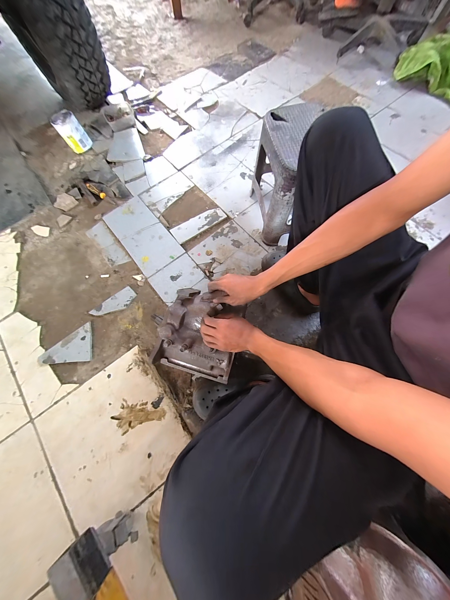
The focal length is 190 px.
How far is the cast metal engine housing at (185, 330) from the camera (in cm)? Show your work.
Edge pixels: (193, 288), (193, 375)
True span ≈ 23.3 cm
Apparent span = 375 − 288 = 87 px
Depth = focal length × true span ÷ apparent span = 190 × 23.3 ÷ 87 = 50.9 cm
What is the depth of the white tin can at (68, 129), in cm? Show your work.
Edge pixels: (56, 113), (87, 151)
True span ≈ 24.7 cm
Apparent span = √((87 − 56)² + (151 − 113)²) = 49 px
Depth = focal length × true span ÷ apparent span = 190 × 24.7 ÷ 49 = 95.8 cm
